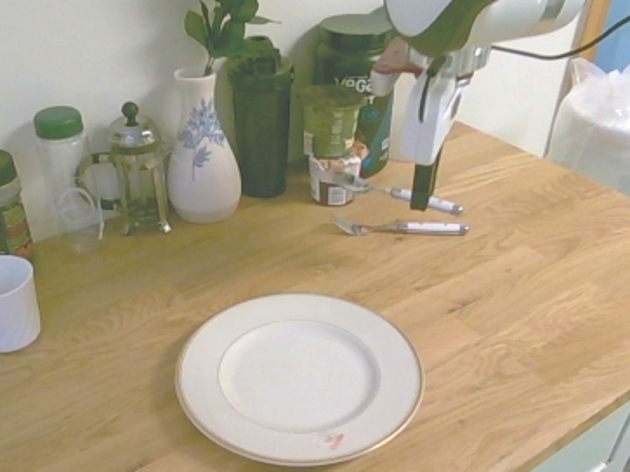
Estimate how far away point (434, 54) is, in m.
0.651
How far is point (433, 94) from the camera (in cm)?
63.8
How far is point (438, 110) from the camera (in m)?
0.647
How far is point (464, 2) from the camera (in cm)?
50.1
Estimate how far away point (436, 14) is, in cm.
52.1
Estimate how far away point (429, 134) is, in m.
0.653
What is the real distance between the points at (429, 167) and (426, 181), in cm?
2.0
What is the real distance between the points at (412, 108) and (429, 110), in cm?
1.7
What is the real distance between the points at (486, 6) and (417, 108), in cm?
14.2
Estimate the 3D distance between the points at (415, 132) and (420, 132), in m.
0.005
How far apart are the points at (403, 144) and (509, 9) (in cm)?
16.6
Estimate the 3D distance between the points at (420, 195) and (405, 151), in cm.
13.0
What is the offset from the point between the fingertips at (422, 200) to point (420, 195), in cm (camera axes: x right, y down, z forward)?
-0.6, -0.4, -1.5
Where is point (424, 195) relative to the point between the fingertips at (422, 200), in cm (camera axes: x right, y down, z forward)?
-0.2, -0.4, -1.8
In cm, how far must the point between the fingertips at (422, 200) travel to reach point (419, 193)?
1.9
